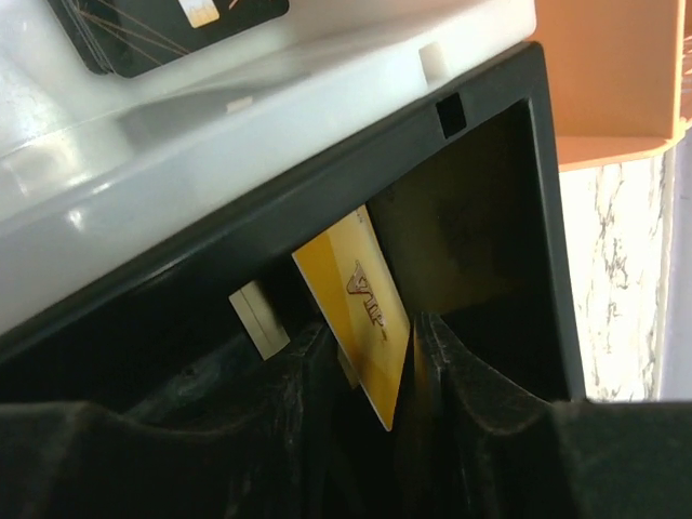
how far ahead along the gripper direction is the dark card at (164, 27)
[metres] Leave out the unit.
0.038
Horizontally speaking, is the dark card at (164, 27) right of the tool tip?
no
